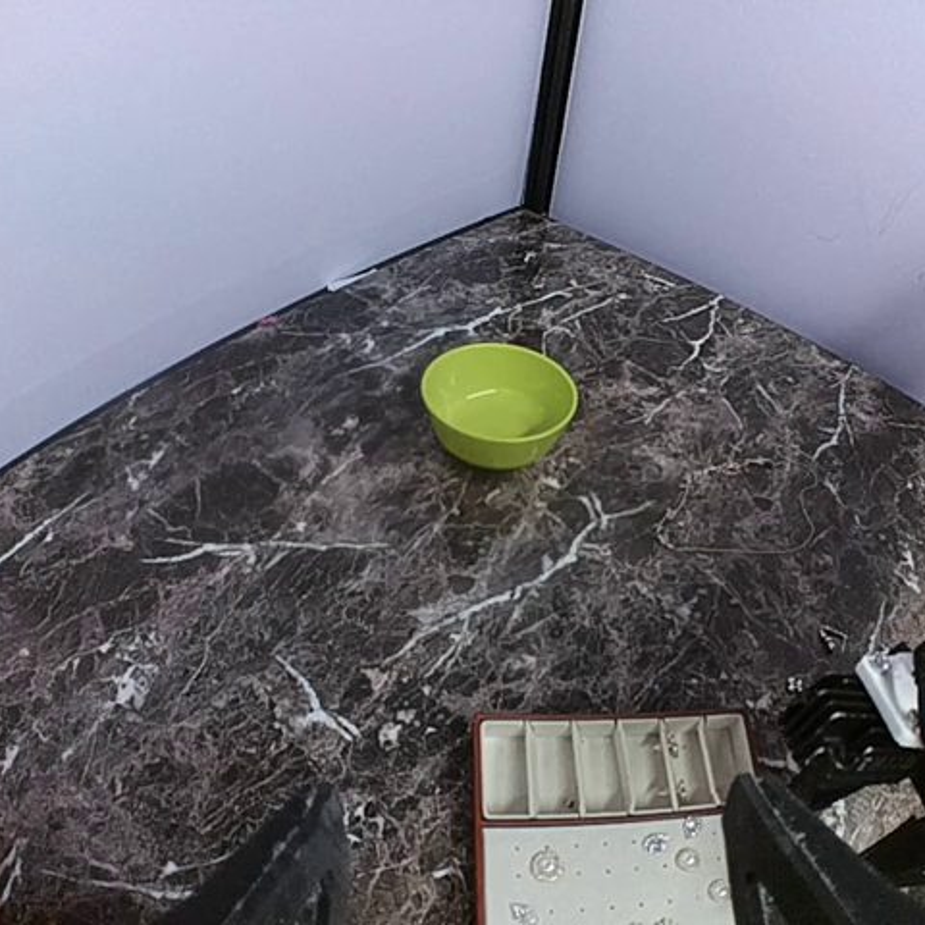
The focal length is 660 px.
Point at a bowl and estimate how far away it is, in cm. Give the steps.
Position in the image: (503, 403)
Opposite edges: (426, 406), (577, 406)
Apparent size = 577 - 426 = 151 px
Actual size: about 11.0 cm
Depth = focal length * actual size / apparent size = 660 * 11.0 / 151 = 48.1 cm
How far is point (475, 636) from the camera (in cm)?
39.0
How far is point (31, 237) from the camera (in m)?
0.38
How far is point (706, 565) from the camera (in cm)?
45.0
